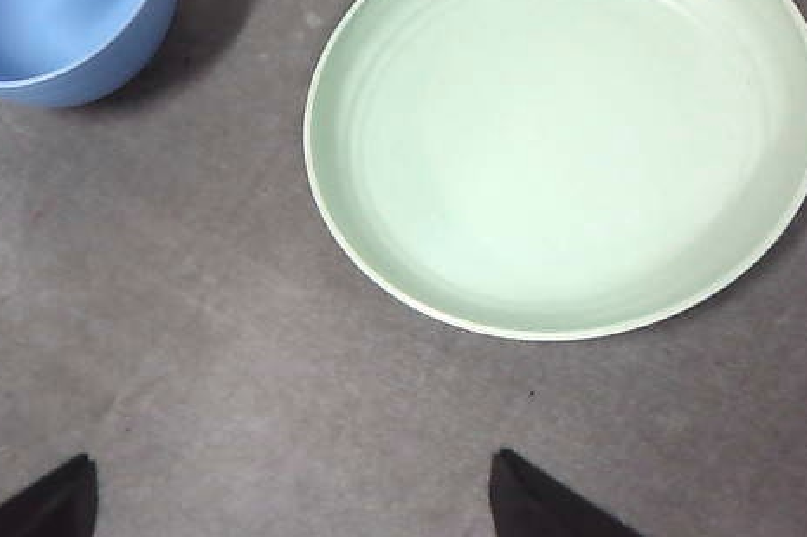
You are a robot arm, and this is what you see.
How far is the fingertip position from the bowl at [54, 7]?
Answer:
38.4 cm
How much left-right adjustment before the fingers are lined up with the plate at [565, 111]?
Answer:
Right by 11.7 cm
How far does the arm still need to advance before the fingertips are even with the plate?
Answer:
23.9 cm
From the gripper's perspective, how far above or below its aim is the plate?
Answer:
Up by 2.2 cm
